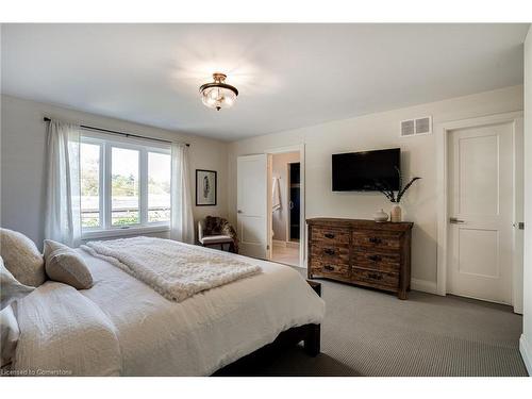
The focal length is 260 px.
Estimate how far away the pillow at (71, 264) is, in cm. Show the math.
Edge pixels: (44, 240), (93, 285)
Physical size ≈ 38.5 cm
Size in pixels = √((93 - 44)² + (285 - 240)²) = 67 px
Distance from the camera = focal length · physical size / size in pixels = 260 · 38.5 / 67 = 149.4 cm
